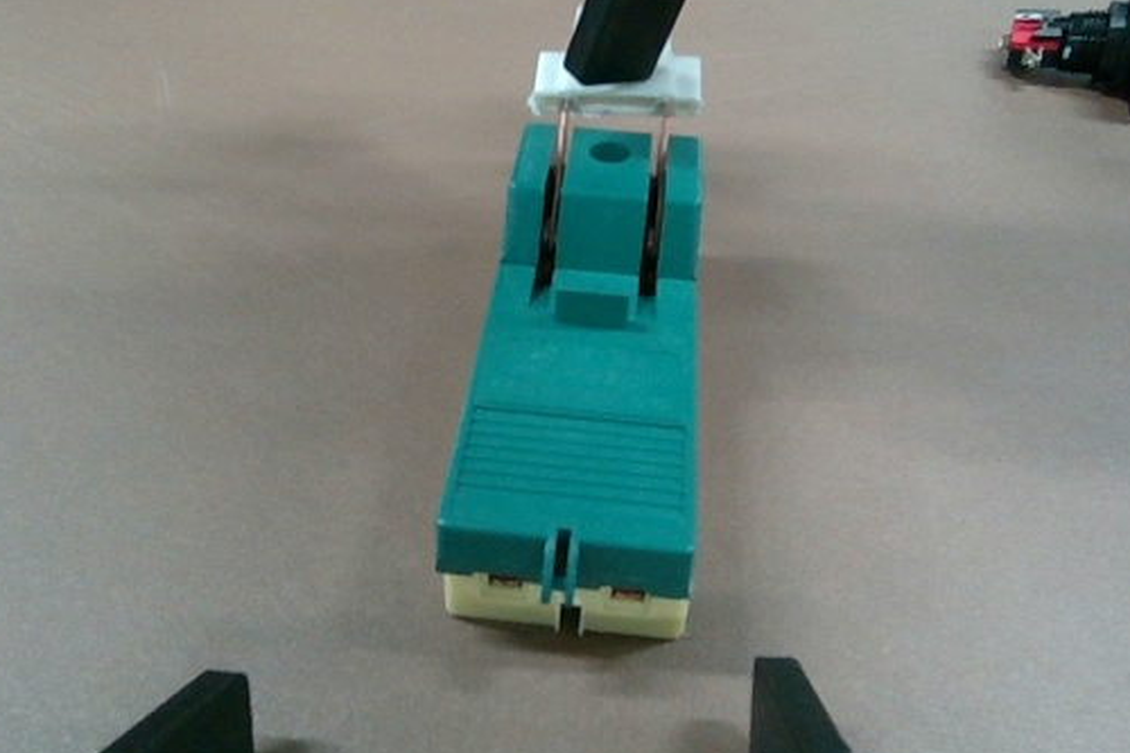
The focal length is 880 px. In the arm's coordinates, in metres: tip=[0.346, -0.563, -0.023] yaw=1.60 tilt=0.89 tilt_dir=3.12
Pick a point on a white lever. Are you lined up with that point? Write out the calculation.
White lever: pixel (676, 87)
Spot straight below the gripper: (501, 709)
Offset right in the picture ≈ 0.039 m
Offset up in the picture ≈ 0.125 m
Picture right, in the arm's axes = (cos(yaw), sin(yaw)) = (cos(1.60), sin(1.60)) = (-0.029, 1.000)
Picture up, in the arm's axes = (-sin(yaw), cos(yaw)) = (-1.000, -0.029)
Move = offset right * picture right + offset up * picture up = 0.039 * (-0.029, 1.000) + 0.125 * (-1.000, -0.029) = (-0.126, 0.035) m
Target = tip + move = (0.346, -0.563) + (-0.126, 0.035) = (0.220, -0.528) m
Distance to move = sqrt((-0.126)^2 + 0.035^2) = 0.131 m
Lined up (within 0.02 m)? 0.131 >= 0.02, so no
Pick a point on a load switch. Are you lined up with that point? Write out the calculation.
Load switch: pixel (584, 394)
Spot straight below the gripper: (501, 709)
Offset right in the picture ≈ 0.014 m
Offset up in the picture ≈ 0.041 m
Picture right, in the arm's axes = (cos(yaw), sin(yaw)) = (cos(1.60), sin(1.60)) = (-0.029, 1.000)
Picture up, in the arm's axes = (-sin(yaw), cos(yaw)) = (-1.000, -0.029)
Move = offset right * picture right + offset up * picture up = 0.014 * (-0.029, 1.000) + 0.041 * (-1.000, -0.029) = (-0.041, 0.013) m
Target = tip + move = (0.346, -0.563) + (-0.041, 0.013) = (0.305, -0.550) m
Distance to move = sqrt((-0.041)^2 + 0.013^2) = 0.043 m
Lined up (within 0.02 m)? 0.043 >= 0.02, so no
